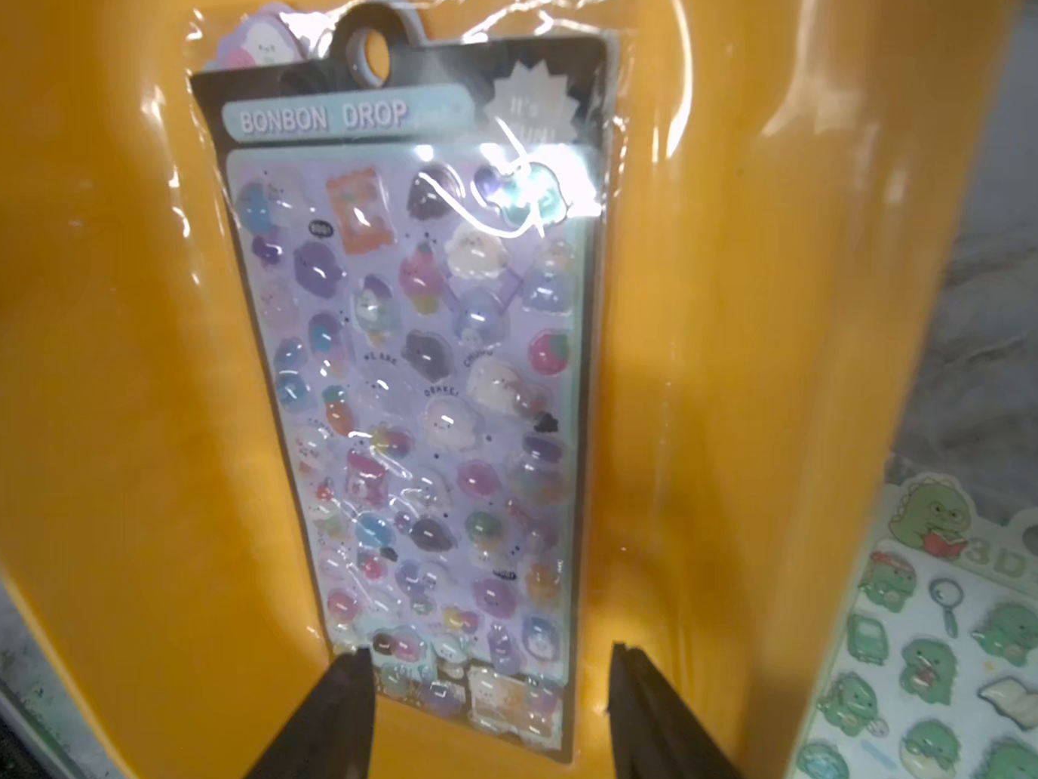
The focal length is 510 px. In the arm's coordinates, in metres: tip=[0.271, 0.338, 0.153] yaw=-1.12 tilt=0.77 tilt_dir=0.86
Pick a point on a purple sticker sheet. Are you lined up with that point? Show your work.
Purple sticker sheet: pixel (421, 410)
Spot straight below the gripper: (564, 622)
Error right in the picture ≈ -0.026 m
Error up in the picture ≈ 0.052 m
Picture right, in the arm's axes = (cos(yaw), sin(yaw)) = (cos(-1.12), sin(-1.12)) = (0.436, -0.900)
Picture up, in the arm's axes = (-sin(yaw), cos(yaw)) = (0.900, 0.436)
Move = error right × picture right + error up × picture up = -0.026 × (0.436, -0.900) + 0.052 × (0.900, 0.436) = (0.035, 0.046) m
New position = tip + move = (0.271, 0.338) + (0.035, 0.046) = (0.306, 0.384) m
Distance to move = √(0.035² + 0.046²) = 0.058 m
Lined up (within 0.02 m)? 0.058 ≥ 0.02, so no
